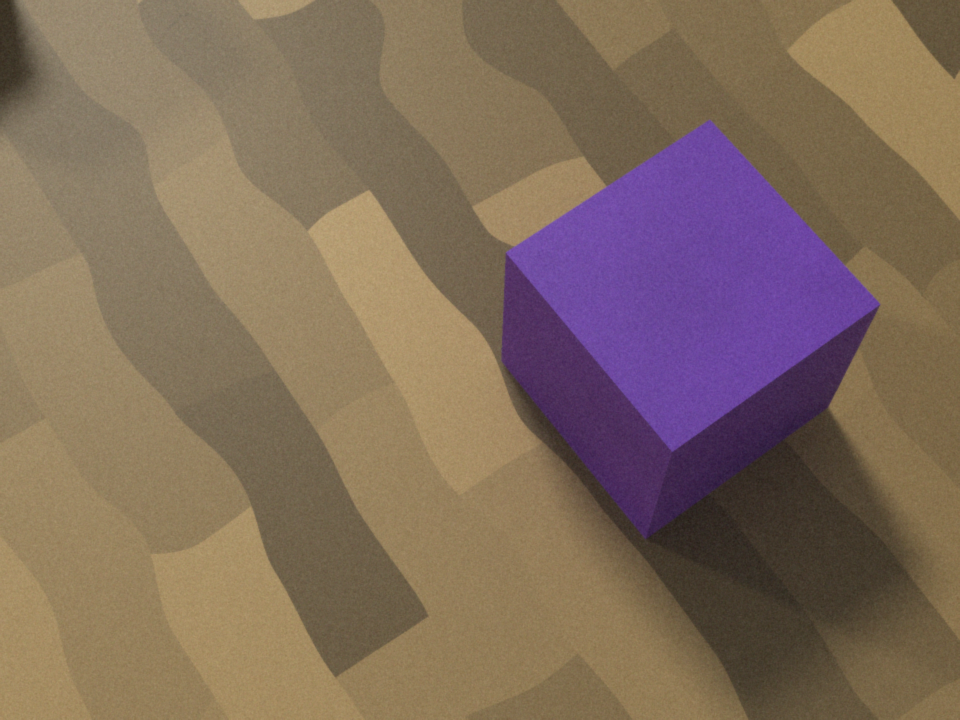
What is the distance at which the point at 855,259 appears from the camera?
1.174ft

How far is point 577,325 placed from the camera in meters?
0.298

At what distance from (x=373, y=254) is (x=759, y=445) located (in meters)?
0.092

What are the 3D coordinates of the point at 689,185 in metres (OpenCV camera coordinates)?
(0.039, -0.032, 0.310)

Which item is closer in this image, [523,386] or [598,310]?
[598,310]

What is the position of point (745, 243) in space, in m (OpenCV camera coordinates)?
(0.048, -0.021, 0.305)

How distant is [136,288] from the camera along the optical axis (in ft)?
1.161

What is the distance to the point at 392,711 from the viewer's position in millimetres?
317

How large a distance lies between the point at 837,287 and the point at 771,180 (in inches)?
2.74

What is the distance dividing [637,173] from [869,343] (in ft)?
0.237

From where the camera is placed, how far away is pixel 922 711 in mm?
318

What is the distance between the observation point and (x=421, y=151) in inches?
14.50

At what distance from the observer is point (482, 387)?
34.5 centimetres

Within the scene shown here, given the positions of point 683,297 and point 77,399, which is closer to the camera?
point 683,297

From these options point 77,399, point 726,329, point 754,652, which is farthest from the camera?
point 77,399

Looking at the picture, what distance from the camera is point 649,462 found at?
0.302m

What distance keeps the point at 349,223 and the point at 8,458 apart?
0.086 metres
